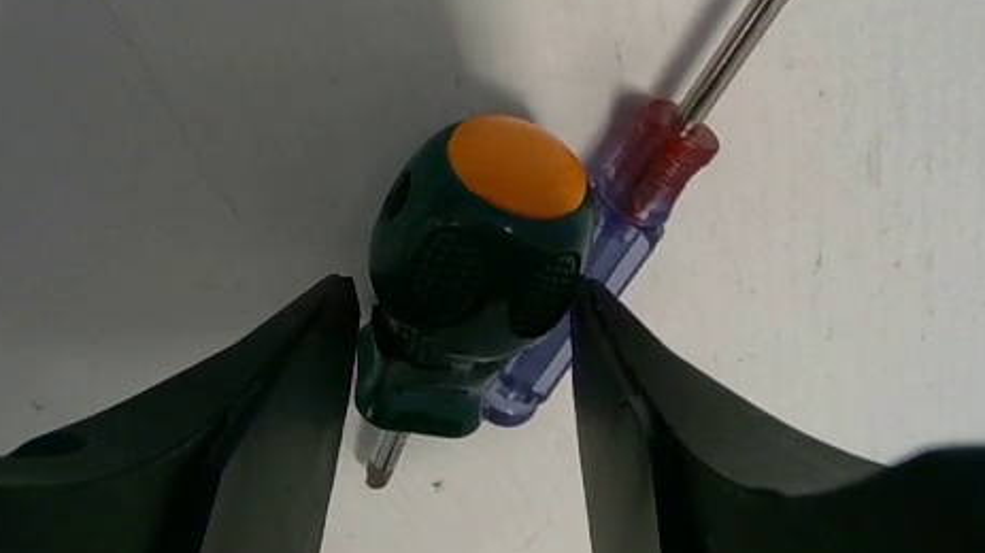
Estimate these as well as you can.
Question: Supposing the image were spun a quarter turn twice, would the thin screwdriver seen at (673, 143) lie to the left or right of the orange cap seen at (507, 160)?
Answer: left

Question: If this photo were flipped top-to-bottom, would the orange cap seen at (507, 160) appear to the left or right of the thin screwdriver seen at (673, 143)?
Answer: left

